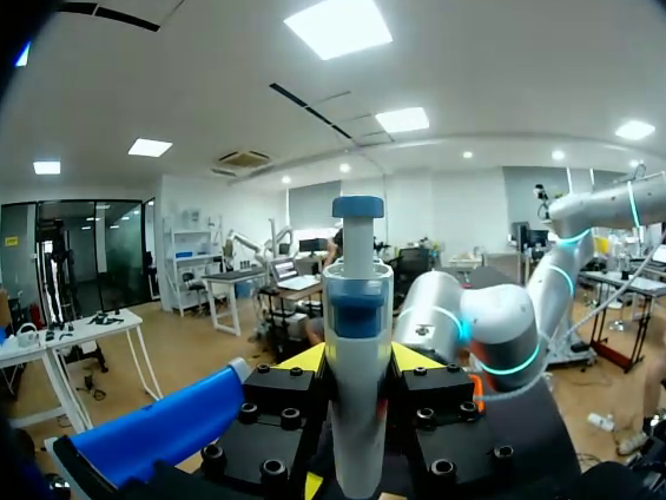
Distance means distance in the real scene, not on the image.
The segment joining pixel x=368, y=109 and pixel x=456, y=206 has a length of 310cm.
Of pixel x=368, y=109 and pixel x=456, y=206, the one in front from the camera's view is pixel x=368, y=109.
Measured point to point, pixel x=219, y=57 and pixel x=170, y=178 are 335cm apart.
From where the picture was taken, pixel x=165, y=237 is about 389cm away.
